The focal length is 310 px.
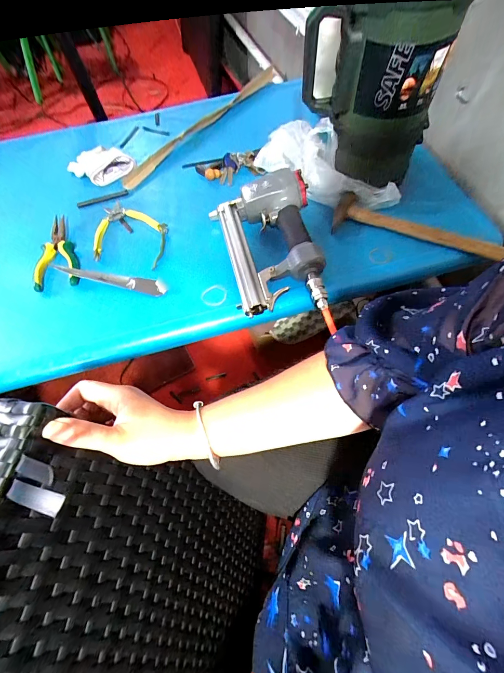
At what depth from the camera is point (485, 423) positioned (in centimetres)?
17.8

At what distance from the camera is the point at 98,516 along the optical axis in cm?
27.4

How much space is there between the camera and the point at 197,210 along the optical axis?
1.906ft

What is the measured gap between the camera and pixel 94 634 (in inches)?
10.66

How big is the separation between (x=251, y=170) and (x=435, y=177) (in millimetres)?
346

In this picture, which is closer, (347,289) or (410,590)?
(410,590)

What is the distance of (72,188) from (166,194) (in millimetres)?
193

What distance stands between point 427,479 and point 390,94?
0.474 m

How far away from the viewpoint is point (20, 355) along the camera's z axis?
1.499ft

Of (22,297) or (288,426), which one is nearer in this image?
(288,426)

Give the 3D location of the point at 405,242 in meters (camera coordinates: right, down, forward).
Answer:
(0.258, -0.158, 0.512)

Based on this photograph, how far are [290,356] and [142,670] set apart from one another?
0.819m

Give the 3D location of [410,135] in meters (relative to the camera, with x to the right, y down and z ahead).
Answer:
(0.250, -0.316, 0.480)

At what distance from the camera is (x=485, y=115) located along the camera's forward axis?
0.499 metres

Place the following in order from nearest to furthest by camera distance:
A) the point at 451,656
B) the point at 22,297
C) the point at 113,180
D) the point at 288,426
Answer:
1. the point at 451,656
2. the point at 288,426
3. the point at 22,297
4. the point at 113,180

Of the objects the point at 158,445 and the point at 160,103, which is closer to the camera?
the point at 158,445

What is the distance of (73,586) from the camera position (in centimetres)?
25.0

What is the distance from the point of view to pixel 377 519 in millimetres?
210

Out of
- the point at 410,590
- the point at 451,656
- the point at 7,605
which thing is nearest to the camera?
the point at 451,656

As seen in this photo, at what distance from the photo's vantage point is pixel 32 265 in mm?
522

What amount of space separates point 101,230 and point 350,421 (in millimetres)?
519

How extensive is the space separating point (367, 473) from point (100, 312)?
1.383 feet

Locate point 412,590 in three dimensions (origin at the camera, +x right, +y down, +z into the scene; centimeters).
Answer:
(9.4, 14.9, 17.9)
